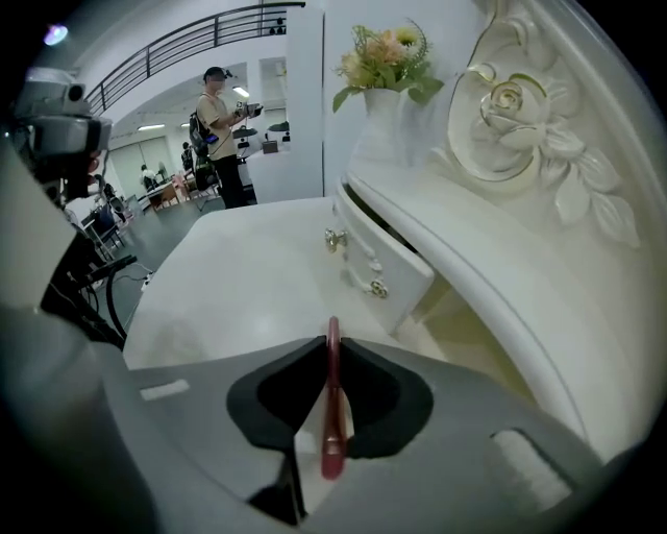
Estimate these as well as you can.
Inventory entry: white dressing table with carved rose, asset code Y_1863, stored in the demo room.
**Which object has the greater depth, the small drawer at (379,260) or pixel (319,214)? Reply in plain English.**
Looks like pixel (319,214).

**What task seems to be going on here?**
The gripper seems to be moving a slim reddish item into or out of the open drawer of a white table.

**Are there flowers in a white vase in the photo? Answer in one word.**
Yes

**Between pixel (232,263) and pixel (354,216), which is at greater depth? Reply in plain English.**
Pixel (232,263), it's more distant.

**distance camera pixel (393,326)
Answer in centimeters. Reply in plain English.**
It's 10.8 cm away.

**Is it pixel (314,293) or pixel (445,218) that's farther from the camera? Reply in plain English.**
Pixel (314,293) sits farther back.

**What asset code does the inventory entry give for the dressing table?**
The entry gives the asset code Y_1863.

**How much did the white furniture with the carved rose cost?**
The photo can't show what the furniture cost, so I can't tell.

